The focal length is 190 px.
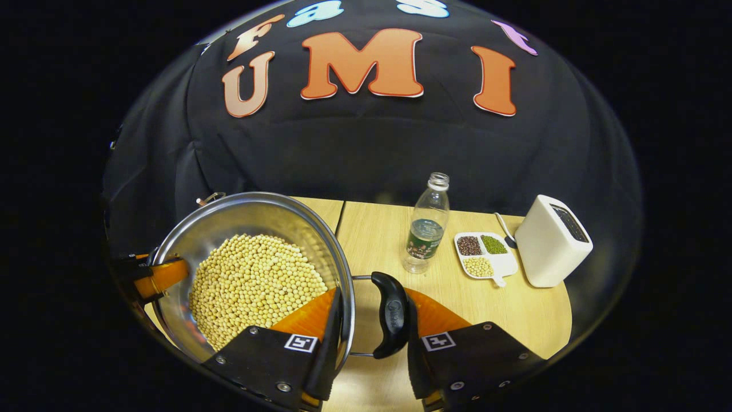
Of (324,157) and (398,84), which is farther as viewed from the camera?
(324,157)

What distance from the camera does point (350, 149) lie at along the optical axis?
55.7 centimetres

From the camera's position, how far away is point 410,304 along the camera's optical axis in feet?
0.363

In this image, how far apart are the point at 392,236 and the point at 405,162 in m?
0.277

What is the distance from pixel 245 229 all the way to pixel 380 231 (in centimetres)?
33.9

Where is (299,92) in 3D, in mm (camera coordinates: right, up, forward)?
(-199, 459, 425)

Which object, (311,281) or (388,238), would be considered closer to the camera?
(311,281)

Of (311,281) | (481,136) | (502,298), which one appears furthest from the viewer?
(481,136)

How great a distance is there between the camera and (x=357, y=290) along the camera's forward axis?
0.342 metres

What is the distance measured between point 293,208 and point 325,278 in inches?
3.47

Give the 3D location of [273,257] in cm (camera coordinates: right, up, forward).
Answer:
(-11.1, -4.6, 21.0)

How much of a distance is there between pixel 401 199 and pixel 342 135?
0.324 metres

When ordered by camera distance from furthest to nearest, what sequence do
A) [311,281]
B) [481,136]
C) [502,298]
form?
[481,136] > [502,298] > [311,281]

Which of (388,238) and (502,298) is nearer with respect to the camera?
(502,298)

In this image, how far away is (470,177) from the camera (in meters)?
0.544

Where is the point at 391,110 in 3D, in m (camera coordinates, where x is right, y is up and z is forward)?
(0.079, 0.366, 0.444)

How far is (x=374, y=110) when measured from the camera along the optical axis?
0.452m

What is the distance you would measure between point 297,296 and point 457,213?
21.34 inches

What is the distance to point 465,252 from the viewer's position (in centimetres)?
39.5

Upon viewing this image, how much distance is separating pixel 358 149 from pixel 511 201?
61.7 cm

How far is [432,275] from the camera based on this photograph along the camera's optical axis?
14.29 inches

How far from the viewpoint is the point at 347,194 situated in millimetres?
686

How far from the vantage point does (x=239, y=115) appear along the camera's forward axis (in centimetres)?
46.0
